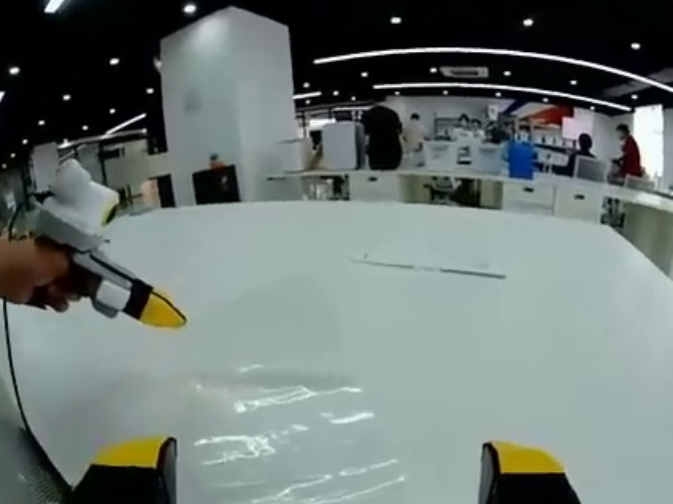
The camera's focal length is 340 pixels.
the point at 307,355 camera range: 372 millimetres.
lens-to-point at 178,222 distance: 1241 millimetres.
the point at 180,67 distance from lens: 2641 millimetres.
